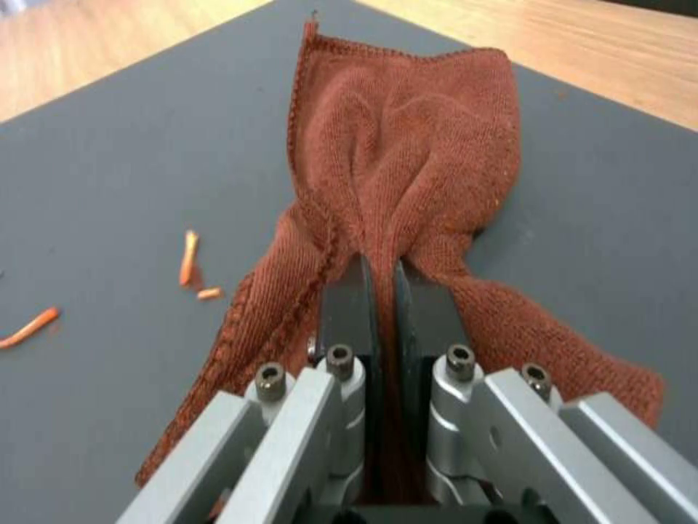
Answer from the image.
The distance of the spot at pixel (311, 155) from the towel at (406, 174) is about 0.043 metres.
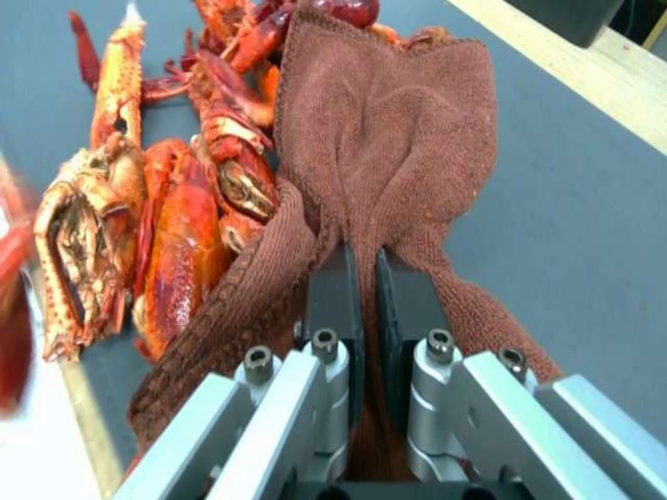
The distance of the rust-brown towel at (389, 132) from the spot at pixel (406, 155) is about 0.012 metres.
